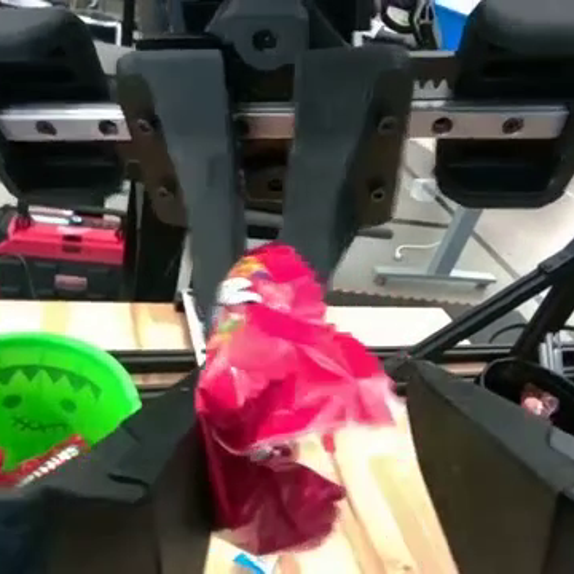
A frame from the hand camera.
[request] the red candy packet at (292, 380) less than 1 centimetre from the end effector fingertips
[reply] No.
